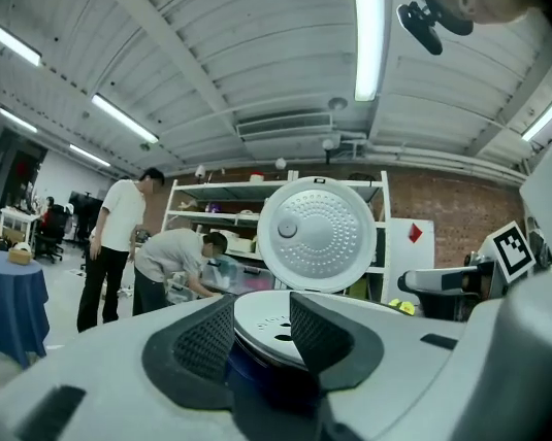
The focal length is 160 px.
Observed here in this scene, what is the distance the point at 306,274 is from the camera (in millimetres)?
322

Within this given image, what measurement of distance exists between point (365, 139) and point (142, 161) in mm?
4992

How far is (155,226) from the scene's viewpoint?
3.01 meters

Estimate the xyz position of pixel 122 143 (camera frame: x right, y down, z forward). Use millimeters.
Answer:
(-3478, -1780, 2373)

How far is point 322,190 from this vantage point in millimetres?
371

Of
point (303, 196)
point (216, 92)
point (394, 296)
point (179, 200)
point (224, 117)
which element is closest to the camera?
point (303, 196)

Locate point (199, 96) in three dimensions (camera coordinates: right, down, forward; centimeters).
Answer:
(-97.2, -165.1, 157.5)

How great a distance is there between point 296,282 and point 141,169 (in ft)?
17.96

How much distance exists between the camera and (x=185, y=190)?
7.120 ft

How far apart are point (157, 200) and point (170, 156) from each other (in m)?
1.15

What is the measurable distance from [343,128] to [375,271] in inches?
75.49

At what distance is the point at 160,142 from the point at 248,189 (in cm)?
241.7

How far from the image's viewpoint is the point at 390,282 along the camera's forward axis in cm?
124.4

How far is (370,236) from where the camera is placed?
322 mm

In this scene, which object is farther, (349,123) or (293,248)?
(349,123)

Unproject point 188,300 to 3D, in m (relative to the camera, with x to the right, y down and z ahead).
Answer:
(-1.052, 0.990, 1.613)

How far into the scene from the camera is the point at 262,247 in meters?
0.33

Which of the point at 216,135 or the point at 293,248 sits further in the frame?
the point at 216,135

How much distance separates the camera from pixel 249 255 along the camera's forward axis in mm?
1637

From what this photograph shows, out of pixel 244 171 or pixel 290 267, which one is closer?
pixel 290 267

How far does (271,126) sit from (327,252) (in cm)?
200.2

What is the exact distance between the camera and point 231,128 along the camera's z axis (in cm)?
198.0

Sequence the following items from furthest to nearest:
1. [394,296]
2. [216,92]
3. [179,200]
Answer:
[179,200] > [216,92] > [394,296]
